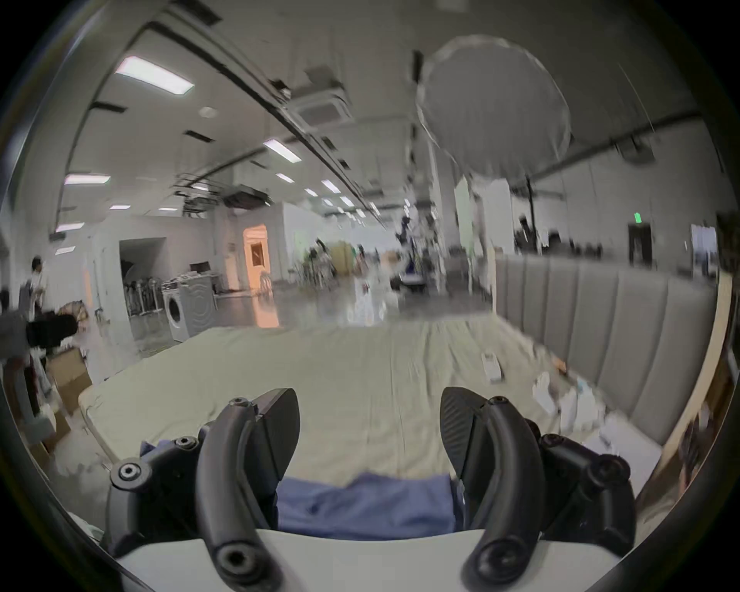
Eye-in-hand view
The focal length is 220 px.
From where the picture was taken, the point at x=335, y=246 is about 766 cm away.
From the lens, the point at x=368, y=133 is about 619 cm away.
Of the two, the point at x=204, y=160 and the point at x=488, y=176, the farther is the point at x=204, y=160.
